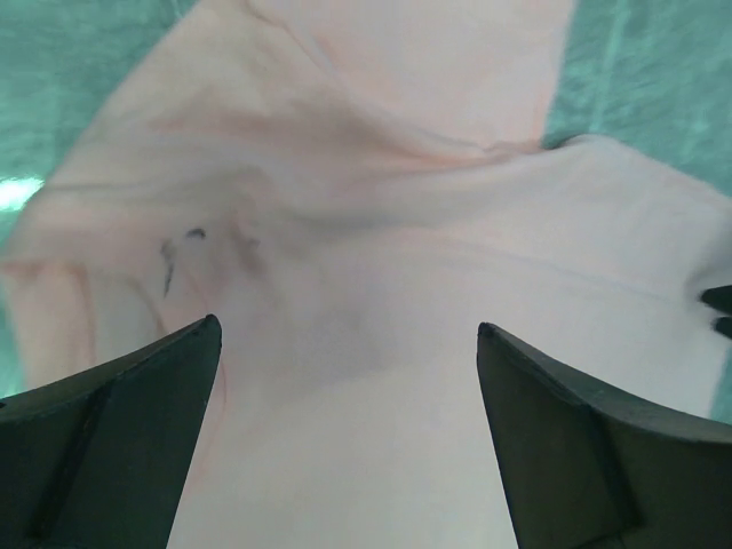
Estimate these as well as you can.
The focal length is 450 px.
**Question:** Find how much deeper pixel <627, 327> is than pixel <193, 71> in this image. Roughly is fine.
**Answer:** ~8 inches

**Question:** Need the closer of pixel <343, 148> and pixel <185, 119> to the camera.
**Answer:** pixel <185, 119>

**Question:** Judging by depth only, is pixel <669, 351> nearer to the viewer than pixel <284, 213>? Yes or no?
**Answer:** no

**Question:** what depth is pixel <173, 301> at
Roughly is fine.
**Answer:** ~8 inches

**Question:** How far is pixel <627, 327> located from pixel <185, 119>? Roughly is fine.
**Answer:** ~16 inches

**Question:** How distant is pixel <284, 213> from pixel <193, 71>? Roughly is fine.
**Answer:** ~3 inches

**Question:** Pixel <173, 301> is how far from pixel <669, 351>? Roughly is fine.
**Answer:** ~19 inches

